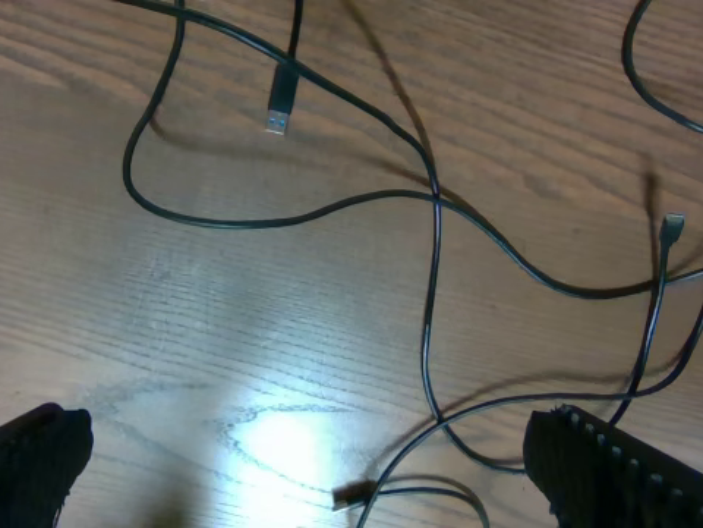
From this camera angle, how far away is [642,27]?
0.32m

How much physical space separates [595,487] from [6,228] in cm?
34.9

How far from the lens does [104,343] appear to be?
322mm

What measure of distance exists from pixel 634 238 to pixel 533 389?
0.423 feet

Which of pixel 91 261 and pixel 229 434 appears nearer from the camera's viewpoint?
pixel 91 261

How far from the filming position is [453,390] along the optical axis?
361 millimetres

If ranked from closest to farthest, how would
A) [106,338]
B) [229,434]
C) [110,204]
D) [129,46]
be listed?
1. [129,46]
2. [110,204]
3. [106,338]
4. [229,434]

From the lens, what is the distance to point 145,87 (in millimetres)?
287

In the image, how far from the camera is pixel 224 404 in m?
0.34

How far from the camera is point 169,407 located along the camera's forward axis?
0.34 meters

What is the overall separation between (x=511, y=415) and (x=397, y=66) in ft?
0.87

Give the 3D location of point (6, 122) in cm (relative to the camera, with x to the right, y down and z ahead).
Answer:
(-21.8, -9.0, 28.1)

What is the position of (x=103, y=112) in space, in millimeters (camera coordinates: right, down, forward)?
(-157, -96, 287)

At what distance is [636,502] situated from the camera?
7.4cm

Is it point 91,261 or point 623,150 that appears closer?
point 91,261

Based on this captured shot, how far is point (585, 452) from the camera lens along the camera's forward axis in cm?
8.6

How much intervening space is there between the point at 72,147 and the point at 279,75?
140 mm
